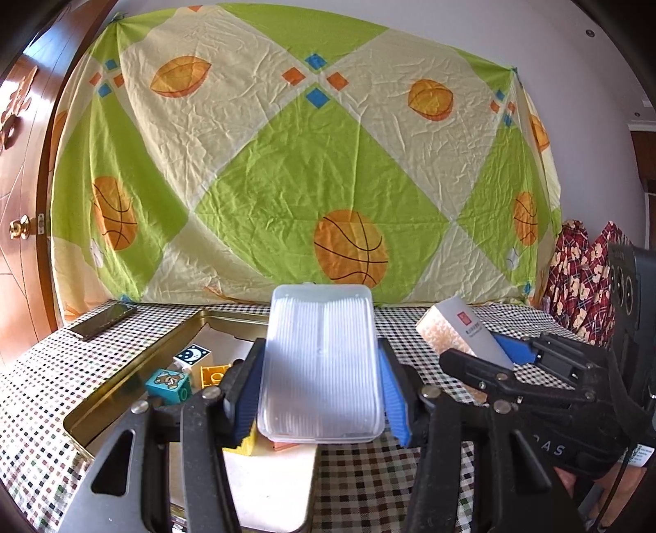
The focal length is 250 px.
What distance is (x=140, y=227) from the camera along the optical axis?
40.5 cm

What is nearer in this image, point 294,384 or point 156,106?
point 294,384

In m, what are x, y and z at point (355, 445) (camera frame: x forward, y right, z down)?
(0.187, 0.031, 0.148)

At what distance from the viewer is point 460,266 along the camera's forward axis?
1.725 feet

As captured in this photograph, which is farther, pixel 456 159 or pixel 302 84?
pixel 456 159

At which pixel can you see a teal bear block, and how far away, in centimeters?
(167,386), 18.8 centimeters

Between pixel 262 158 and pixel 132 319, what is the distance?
0.392 metres

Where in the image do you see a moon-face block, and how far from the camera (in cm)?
(191, 356), 24.4 cm

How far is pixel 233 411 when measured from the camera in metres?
0.068

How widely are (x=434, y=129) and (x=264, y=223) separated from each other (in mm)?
425

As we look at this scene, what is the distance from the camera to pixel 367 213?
1.524 ft

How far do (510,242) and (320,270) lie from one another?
529mm

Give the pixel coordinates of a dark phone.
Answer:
(102, 322)

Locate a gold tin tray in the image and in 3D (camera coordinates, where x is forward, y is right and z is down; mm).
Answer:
[122,386], at (172, -194, 104)

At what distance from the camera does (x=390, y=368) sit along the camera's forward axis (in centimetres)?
9.1

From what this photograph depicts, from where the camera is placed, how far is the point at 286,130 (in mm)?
402

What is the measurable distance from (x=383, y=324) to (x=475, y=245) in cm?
31.3

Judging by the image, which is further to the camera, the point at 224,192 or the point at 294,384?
the point at 224,192

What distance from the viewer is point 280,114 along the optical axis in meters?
0.392

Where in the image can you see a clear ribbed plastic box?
(321, 365)

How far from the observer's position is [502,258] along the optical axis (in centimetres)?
54.1

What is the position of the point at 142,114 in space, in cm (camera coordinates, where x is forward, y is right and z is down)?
(33.1, -36.6, -34.1)
